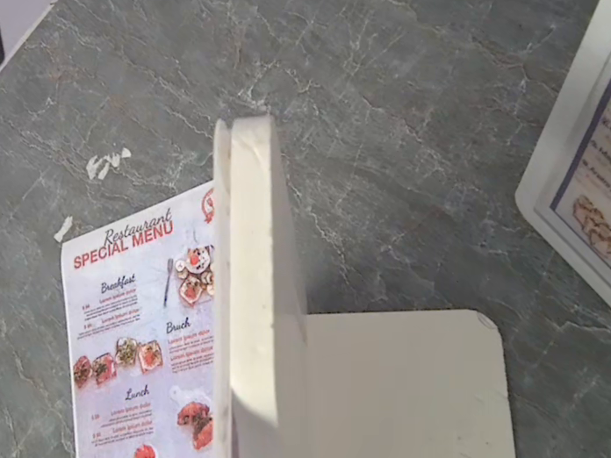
the spot at pixel 168,183 or the spot at pixel 42,50 nearer to camera
Reply in plain English.
Answer: When the spot at pixel 168,183 and the spot at pixel 42,50 are compared by distance to the camera, the closer is the spot at pixel 168,183.
Camera distance of the spot at pixel 196,284? Use cm. Reply in plain English.
Answer: As far as I can tell, the spot at pixel 196,284 is 35.4 cm from the camera.
Tell me the distance from the viewpoint to the spot at pixel 401,339. Use cm. Reply in plain English.
Answer: Relative to the camera, the spot at pixel 401,339 sits at a depth of 30.8 cm.
Estimate the distance from the camera to the spot at pixel 179,233. Use cm. Reply in plain English.
Answer: Along the camera's viewing axis, the spot at pixel 179,233 is 36.6 cm out.
How far away does the spot at pixel 20,265 sit from the point where this was shot? Use cm. Reply in plain English.
Answer: The depth of the spot at pixel 20,265 is 40.4 cm.
What's the as-the-crow-flies distance from the spot at pixel 179,233 to the spot at pixel 168,183? Use cm. Reply in plain English.
Answer: The distance from the spot at pixel 179,233 to the spot at pixel 168,183 is 3.6 cm.
Straight-line distance, the spot at pixel 20,265 to the spot at pixel 401,339? Use cm. Reply in plain English.
Answer: The spot at pixel 20,265 and the spot at pixel 401,339 are 27.5 cm apart.
depth from camera for the spot at pixel 343,198
Use cm. Reply in plain English.
Answer: The spot at pixel 343,198 is at a depth of 33.9 cm.
